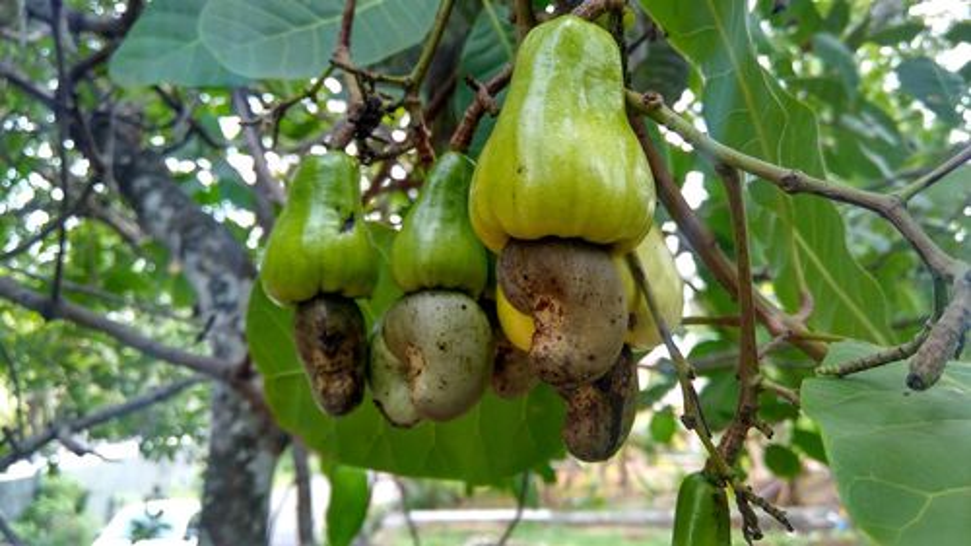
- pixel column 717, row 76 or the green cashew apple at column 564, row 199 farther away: pixel column 717, row 76
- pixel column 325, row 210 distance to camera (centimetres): 46.3
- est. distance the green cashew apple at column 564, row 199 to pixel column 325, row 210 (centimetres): 10.2
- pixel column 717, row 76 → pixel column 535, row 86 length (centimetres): 14.0
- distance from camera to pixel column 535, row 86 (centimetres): 40.5
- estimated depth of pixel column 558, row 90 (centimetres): 40.4
